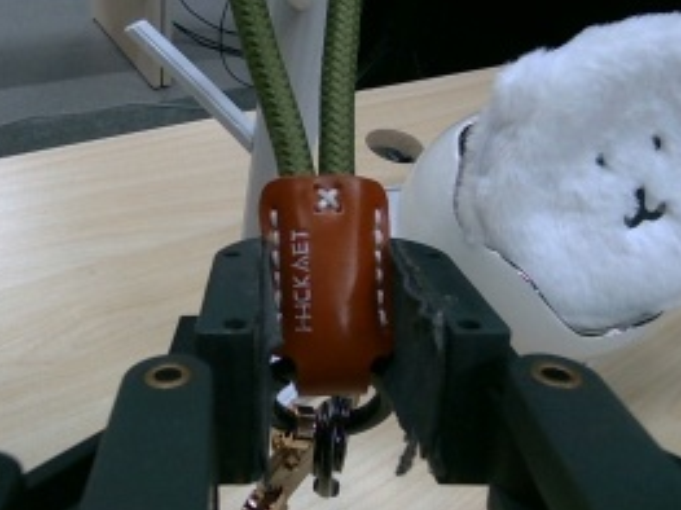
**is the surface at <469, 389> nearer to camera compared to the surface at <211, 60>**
yep

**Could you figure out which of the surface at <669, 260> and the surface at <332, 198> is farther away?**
Looks like the surface at <669, 260>.

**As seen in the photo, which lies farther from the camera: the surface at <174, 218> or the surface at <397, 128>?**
That would be the surface at <397, 128>.

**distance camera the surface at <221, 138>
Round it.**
The depth is 42 cm.

